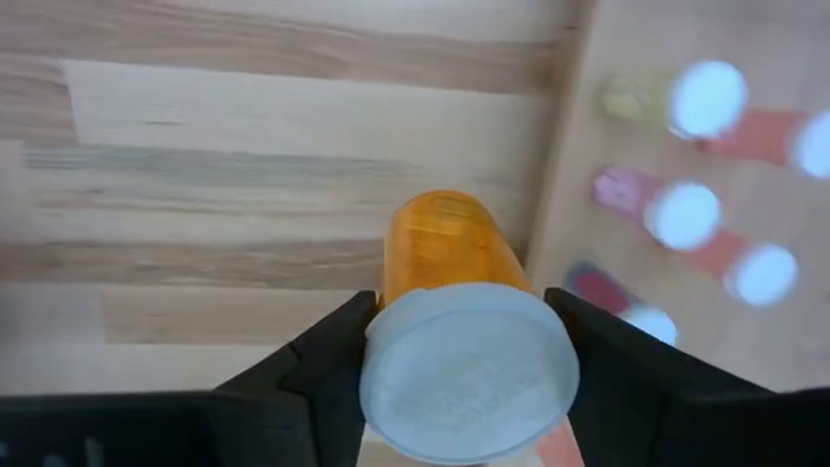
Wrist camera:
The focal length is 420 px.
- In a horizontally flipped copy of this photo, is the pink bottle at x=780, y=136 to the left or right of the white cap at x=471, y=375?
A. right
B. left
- B. left
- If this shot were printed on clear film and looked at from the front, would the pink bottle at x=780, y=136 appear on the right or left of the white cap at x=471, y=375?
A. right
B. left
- A. right
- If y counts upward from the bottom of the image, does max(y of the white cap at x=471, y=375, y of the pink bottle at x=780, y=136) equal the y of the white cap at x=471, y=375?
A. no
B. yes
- A. no
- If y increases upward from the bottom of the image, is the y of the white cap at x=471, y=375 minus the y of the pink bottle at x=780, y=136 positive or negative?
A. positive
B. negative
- B. negative
